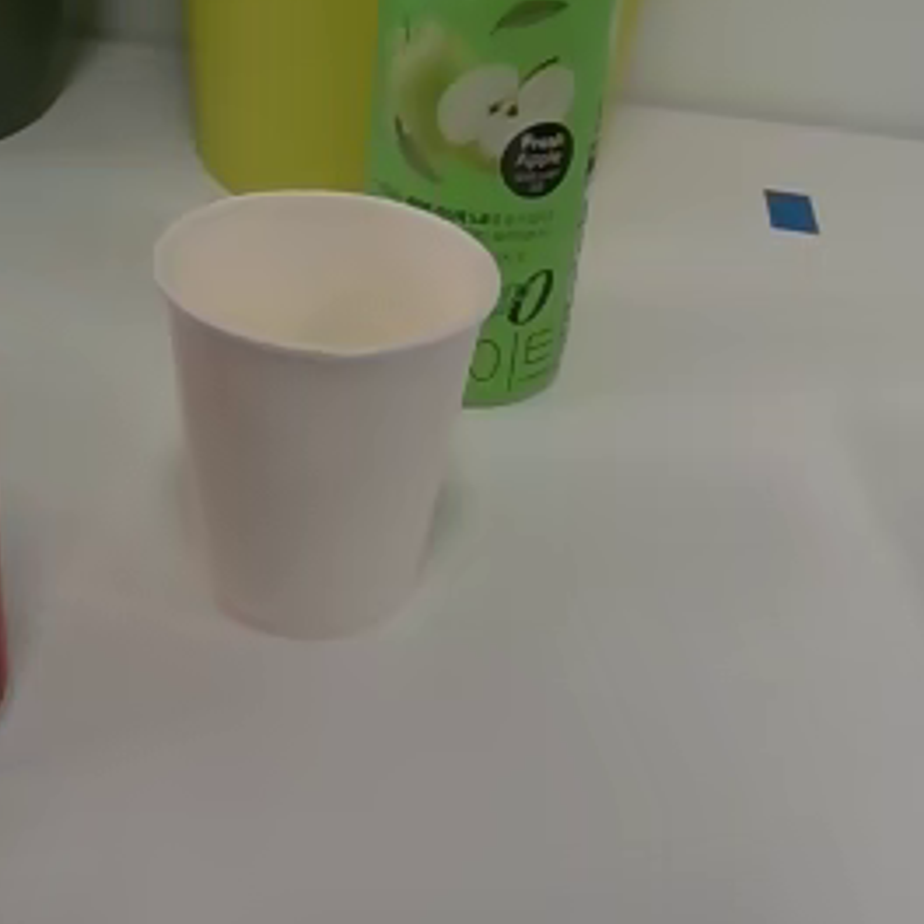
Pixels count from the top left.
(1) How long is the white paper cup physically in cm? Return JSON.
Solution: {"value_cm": 9.9}
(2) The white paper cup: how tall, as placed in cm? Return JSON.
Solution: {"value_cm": 8.2}
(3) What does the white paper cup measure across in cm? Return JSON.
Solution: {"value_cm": 5.7}
